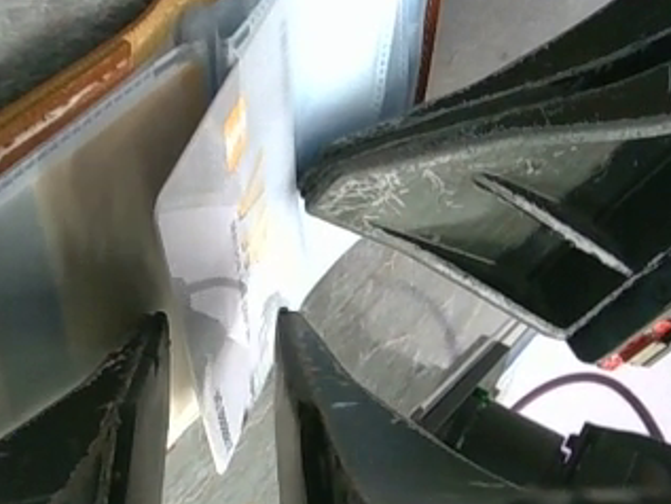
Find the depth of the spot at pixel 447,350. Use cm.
44.8
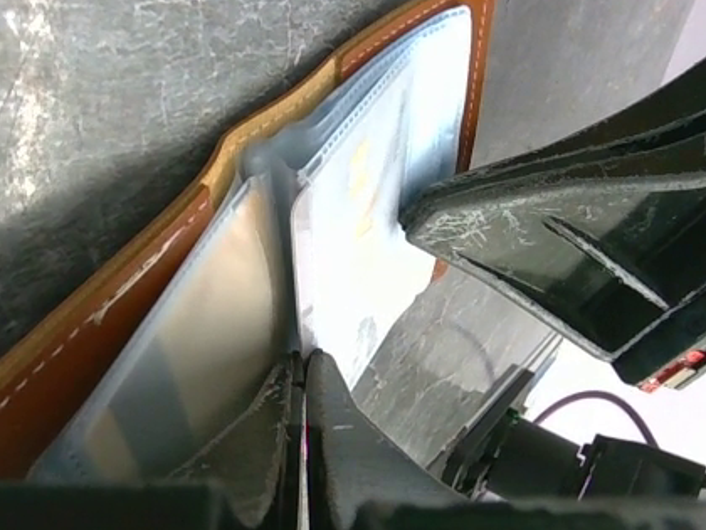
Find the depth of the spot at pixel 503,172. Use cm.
17.3
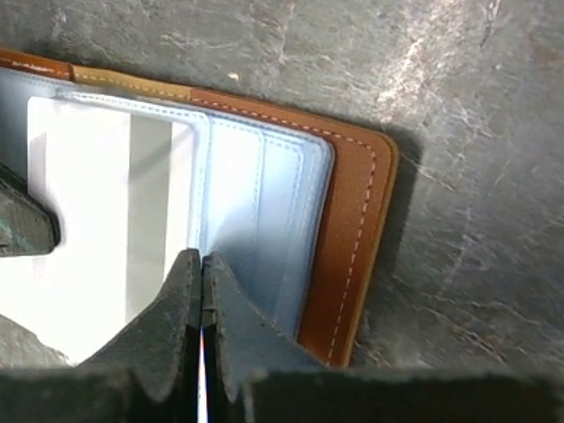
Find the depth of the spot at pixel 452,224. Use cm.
12.1
